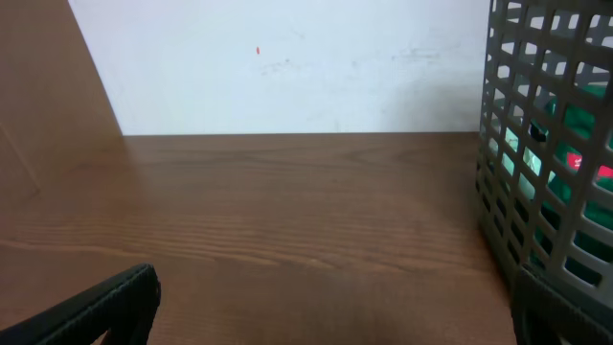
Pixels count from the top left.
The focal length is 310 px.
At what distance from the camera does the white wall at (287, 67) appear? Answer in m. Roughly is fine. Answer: About 0.59 m.
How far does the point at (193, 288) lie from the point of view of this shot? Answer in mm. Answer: About 330 mm.
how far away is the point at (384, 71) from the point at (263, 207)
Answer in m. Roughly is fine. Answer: About 0.34 m.
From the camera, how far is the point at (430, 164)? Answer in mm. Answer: About 511 mm.
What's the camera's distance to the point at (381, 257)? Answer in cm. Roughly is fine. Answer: About 35 cm.
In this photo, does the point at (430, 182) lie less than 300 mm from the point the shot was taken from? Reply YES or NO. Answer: NO.
